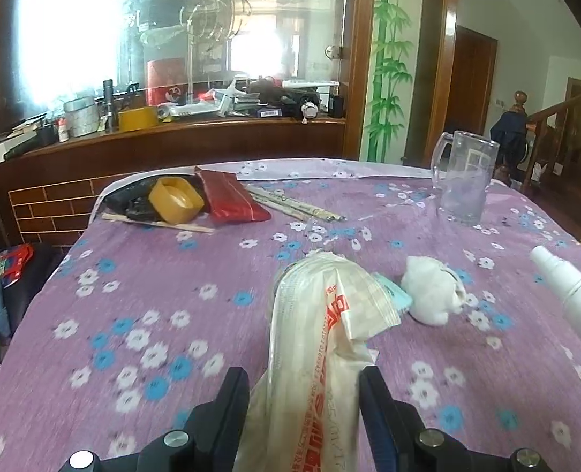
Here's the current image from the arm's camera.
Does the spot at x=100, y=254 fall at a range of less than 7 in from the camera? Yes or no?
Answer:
No
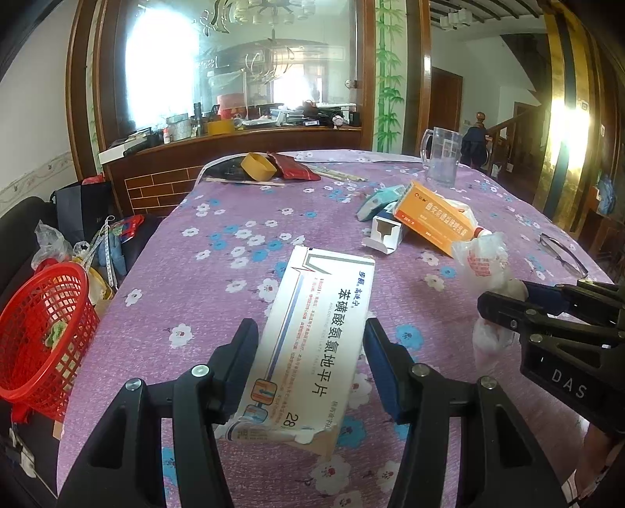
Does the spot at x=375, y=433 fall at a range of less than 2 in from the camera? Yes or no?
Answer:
No
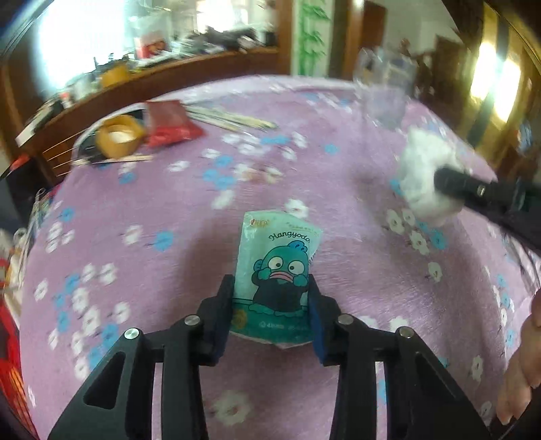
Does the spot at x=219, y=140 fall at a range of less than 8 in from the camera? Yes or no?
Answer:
No
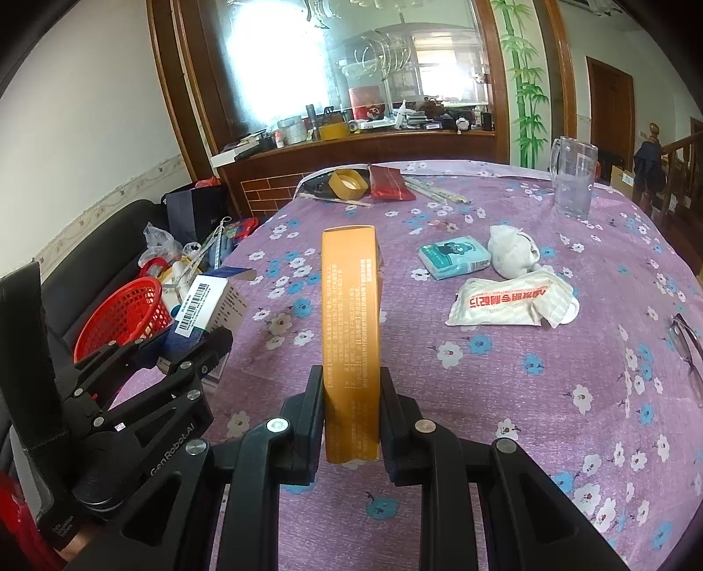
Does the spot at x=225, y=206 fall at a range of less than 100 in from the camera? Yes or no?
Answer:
Yes
